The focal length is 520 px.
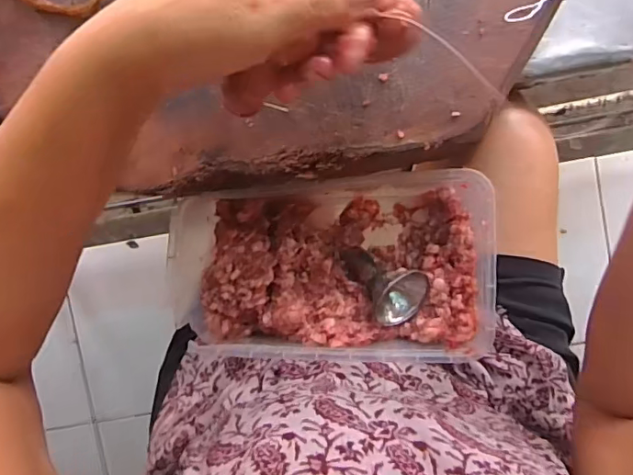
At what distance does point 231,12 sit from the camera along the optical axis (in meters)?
0.21

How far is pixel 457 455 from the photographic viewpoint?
0.962ft

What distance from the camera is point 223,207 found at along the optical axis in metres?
0.45

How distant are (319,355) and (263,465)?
0.14 m

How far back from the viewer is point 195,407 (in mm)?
472

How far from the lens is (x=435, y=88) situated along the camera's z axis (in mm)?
363

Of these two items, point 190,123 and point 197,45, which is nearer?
point 197,45

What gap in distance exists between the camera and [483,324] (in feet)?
1.36

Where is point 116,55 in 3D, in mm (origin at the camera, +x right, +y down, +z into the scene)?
(-83, -75, 215)

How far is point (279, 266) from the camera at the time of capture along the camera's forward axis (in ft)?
1.50

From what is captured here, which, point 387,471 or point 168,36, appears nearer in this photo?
point 168,36

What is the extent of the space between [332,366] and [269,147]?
18.7cm

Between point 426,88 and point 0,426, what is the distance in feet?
1.08

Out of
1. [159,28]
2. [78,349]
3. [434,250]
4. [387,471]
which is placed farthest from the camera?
[78,349]

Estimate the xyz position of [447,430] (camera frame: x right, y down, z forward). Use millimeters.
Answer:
(81, 119, 318)

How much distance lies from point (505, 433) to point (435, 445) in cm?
8.5

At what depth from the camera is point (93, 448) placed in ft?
3.85

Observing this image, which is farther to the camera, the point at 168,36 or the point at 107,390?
the point at 107,390

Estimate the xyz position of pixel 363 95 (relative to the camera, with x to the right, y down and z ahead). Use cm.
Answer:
(3.3, -10.1, 36.3)

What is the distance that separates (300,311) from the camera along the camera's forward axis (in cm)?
42.7

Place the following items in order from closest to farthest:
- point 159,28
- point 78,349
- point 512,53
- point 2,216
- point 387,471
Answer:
point 159,28 < point 2,216 < point 387,471 < point 512,53 < point 78,349

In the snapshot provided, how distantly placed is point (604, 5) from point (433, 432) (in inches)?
14.97

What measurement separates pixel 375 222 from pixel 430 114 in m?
0.14
